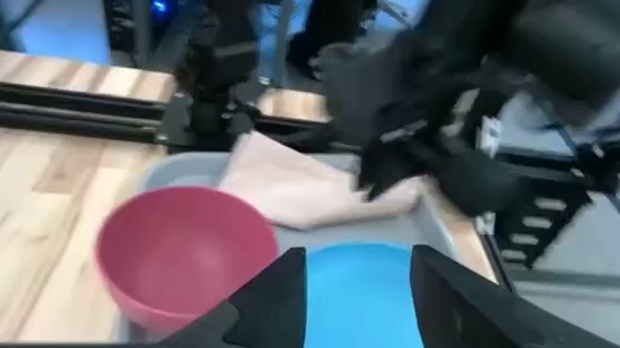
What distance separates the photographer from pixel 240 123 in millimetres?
596

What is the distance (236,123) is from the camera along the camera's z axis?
59.3cm

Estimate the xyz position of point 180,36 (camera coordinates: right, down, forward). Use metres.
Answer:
(-0.706, -0.750, 2.382)

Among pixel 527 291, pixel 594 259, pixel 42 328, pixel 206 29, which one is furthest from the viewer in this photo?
pixel 594 259

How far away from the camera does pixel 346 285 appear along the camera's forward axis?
1.427 feet

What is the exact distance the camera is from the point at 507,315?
6.7 cm

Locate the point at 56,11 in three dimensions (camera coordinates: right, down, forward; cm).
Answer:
(-151.5, -97.2, 262.7)

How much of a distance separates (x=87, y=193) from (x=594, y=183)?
2.381ft

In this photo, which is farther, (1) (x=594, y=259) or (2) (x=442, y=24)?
(1) (x=594, y=259)

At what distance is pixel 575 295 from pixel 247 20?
5.677ft

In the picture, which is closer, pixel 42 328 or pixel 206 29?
pixel 42 328

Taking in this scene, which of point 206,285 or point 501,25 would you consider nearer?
point 501,25

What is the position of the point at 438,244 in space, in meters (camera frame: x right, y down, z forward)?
(0.158, 0.087, 0.515)

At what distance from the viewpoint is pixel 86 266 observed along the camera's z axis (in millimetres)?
421

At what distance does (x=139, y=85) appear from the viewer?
0.681 metres

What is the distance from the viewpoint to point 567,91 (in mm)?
223

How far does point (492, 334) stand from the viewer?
65mm

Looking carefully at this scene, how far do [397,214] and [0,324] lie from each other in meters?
0.427

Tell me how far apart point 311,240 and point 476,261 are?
203 mm

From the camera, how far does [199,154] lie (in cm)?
54.5

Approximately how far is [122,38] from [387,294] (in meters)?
2.334

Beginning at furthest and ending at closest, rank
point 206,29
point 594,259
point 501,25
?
point 594,259, point 206,29, point 501,25

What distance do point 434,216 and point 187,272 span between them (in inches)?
12.31
